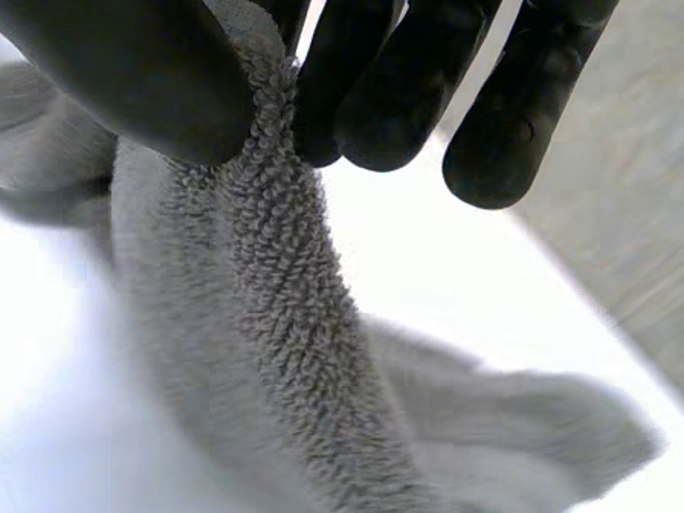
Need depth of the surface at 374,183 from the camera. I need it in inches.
22.9 in.

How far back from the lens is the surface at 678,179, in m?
0.614 m.

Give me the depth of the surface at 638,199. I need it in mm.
640 mm.

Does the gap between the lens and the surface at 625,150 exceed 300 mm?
Yes.

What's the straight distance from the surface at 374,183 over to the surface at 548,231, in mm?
244 mm.

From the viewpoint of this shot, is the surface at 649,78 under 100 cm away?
Yes.

